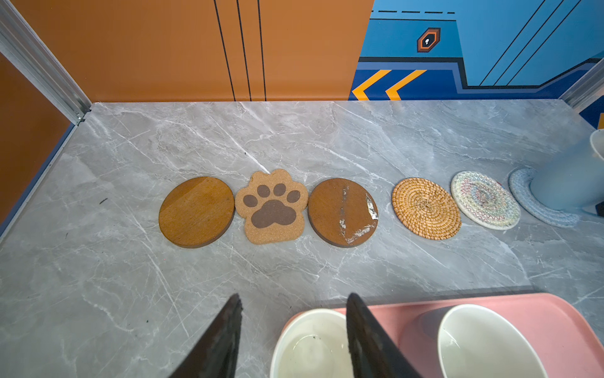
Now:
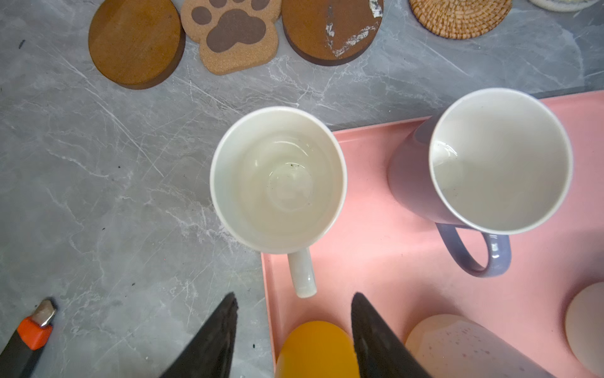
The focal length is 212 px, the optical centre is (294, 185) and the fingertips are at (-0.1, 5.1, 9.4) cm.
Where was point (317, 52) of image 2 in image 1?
[333, 238]
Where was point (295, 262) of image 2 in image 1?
out of view
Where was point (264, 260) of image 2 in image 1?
out of view
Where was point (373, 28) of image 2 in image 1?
[372, 226]
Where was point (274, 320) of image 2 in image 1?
out of view
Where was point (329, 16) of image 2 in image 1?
[341, 214]
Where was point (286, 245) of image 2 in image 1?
out of view
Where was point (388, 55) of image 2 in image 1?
[384, 244]
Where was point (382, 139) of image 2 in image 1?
[390, 317]
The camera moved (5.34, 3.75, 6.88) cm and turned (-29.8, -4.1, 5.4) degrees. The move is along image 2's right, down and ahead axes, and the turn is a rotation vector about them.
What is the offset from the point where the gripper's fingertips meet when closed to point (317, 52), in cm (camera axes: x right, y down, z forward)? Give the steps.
In image 1: (333, 238)
Lens distortion: small, but non-square pixels can throw off triangulation
Estimated depth ~ 22.6 cm
Right of the camera ~ 2.4 cm
Down from the camera ~ -13.2 cm
From the fingertips = (right, down, depth) - fingertips = (2.4, -13.2, 22.6) - (-0.1, 5.1, 9.4) = (2.5, -18.3, 13.2) cm
Between the fingers? no
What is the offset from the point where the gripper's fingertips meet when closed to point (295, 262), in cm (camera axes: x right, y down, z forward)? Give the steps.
In image 1: out of view, so can't triangulate
Estimated depth ~ 13.3 cm
Right of the camera ~ 0.1 cm
Down from the camera ~ 4.5 cm
From the fingertips = (right, down, depth) - fingertips = (0.1, 4.5, 13.3) - (-0.1, 5.1, 9.4) = (0.2, -0.6, 3.9) cm
Between the fingers? no
